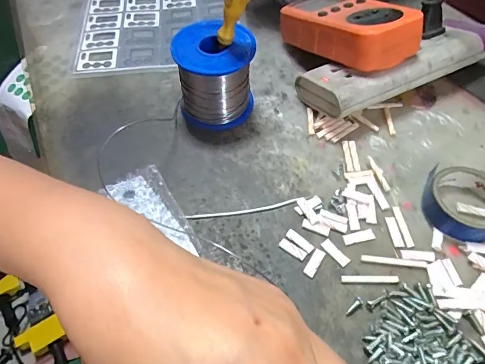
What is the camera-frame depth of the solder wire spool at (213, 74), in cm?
32.1
